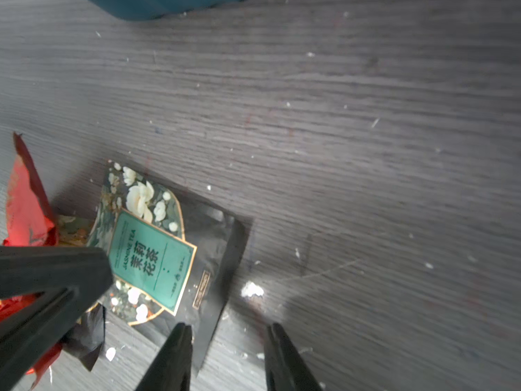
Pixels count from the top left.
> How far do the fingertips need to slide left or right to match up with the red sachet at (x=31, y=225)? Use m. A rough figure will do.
Left: 0.11 m
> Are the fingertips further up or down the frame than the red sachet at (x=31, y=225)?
Down
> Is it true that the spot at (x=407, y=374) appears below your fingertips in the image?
Yes
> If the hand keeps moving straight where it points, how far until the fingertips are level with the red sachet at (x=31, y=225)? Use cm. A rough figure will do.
4 cm
